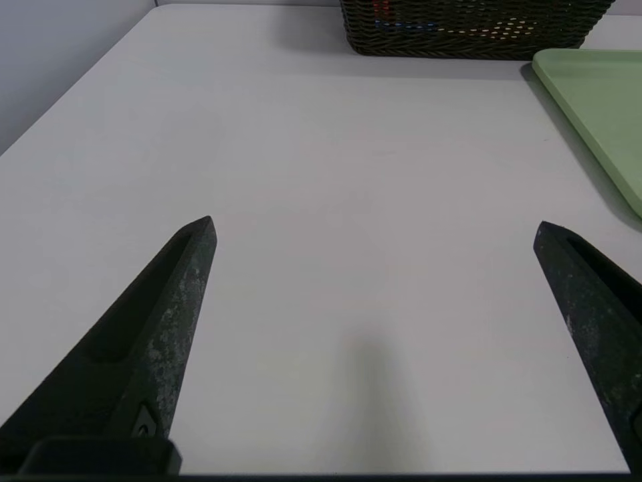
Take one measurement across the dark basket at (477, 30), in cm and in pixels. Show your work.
Real span ≈ 23.7 cm
Edge pixels: (345, 30), (590, 30)
Span in pixels = 590 - 345 = 245 px
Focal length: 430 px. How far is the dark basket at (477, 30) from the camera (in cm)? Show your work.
Distance from the camera = focal length · real span / span in pixels = 430 · 23.7 / 245 = 41.6 cm
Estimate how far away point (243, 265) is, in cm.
23.3
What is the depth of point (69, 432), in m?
0.061
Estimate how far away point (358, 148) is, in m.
0.315
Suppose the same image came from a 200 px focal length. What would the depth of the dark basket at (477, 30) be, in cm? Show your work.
Distance from the camera = focal length · real span / span in pixels = 200 · 23.7 / 245 = 19.3 cm
